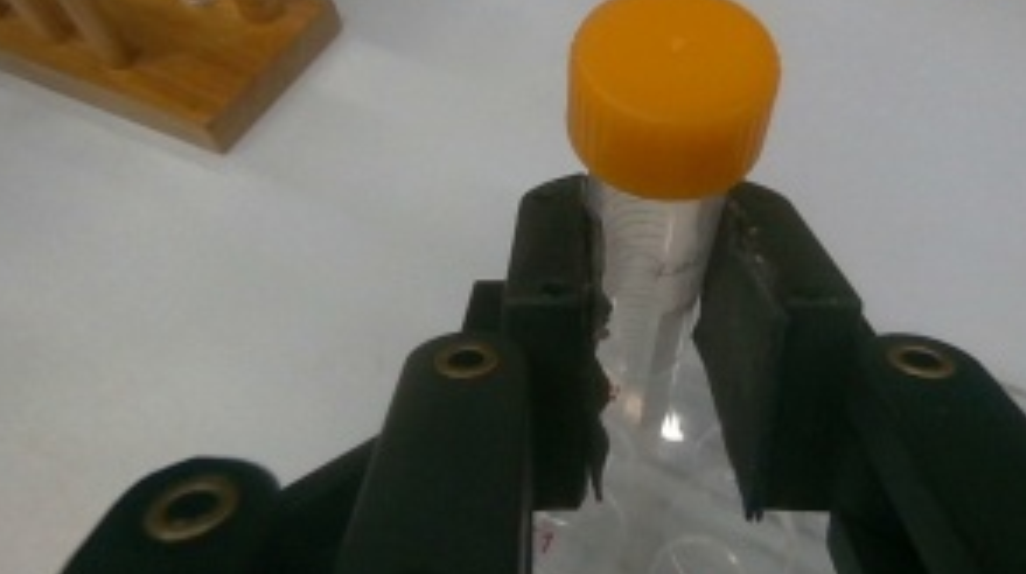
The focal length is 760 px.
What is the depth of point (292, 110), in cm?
25.4
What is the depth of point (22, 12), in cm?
24.2
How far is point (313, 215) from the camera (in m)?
0.228
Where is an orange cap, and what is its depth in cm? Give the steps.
Location: (674, 61)
Opposite edges: (569, 92), (775, 92)
Apparent span = 775 - 569 = 206 px
Actual span ≈ 1.6 cm
Distance from the camera = focal length · actual span / apparent span = 760 · 1.6 / 206 = 5.9 cm
